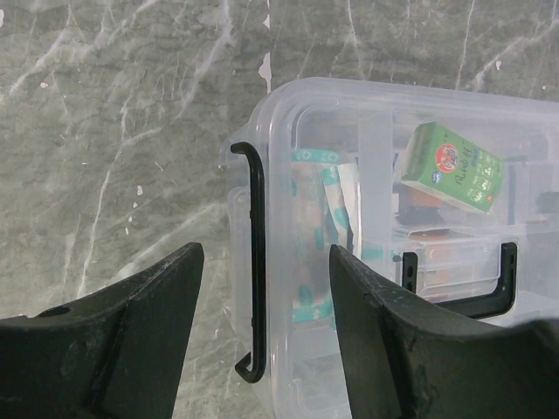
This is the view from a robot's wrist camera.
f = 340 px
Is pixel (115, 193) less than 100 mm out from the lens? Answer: no
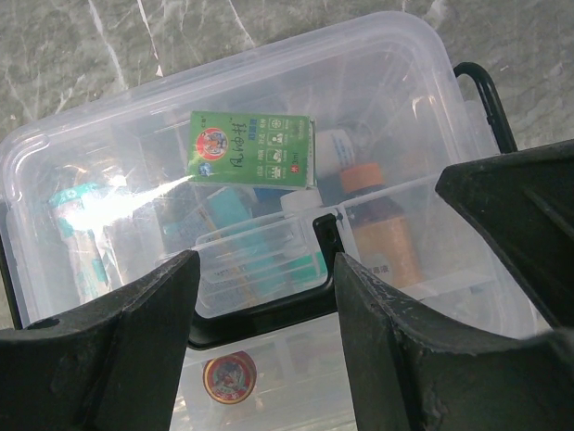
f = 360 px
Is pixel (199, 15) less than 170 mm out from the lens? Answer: no
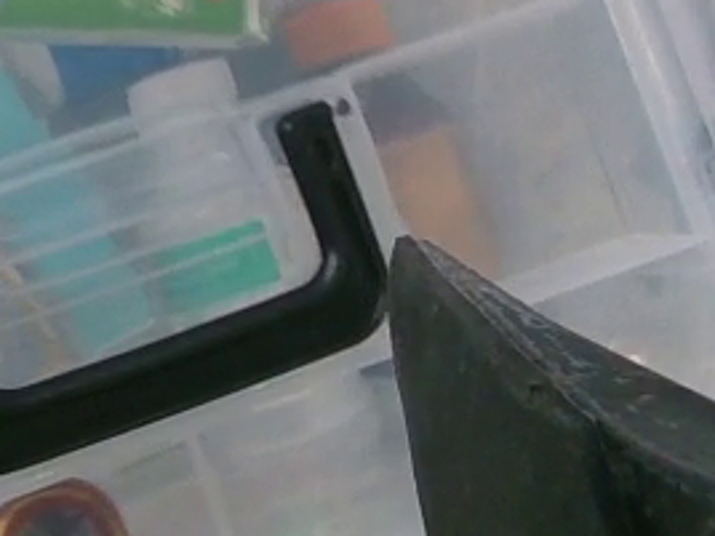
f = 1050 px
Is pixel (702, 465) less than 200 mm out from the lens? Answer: yes
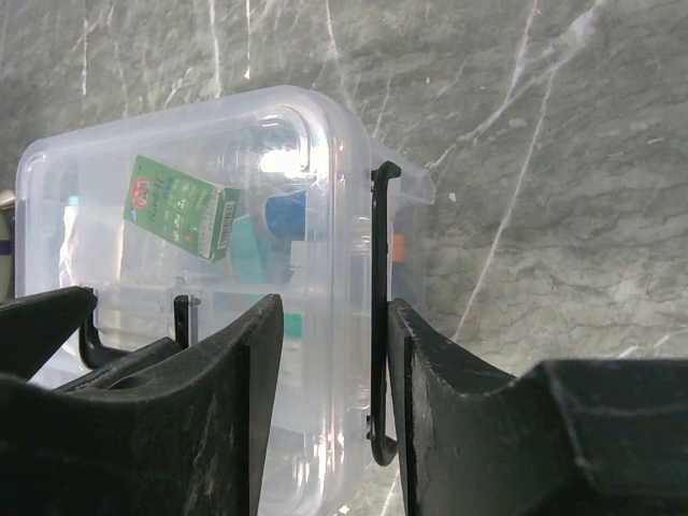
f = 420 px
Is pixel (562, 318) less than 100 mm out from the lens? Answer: no
